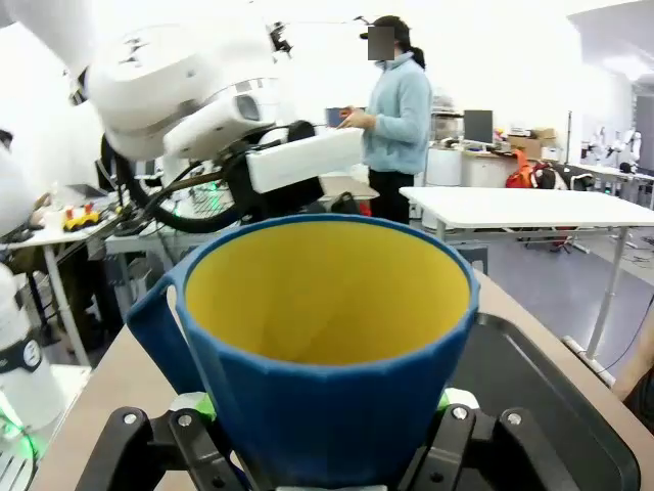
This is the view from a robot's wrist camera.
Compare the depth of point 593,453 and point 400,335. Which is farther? Point 593,453.
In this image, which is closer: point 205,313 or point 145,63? Point 205,313.
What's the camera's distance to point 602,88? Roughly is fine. 384 cm.
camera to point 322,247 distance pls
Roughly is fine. 12 cm.
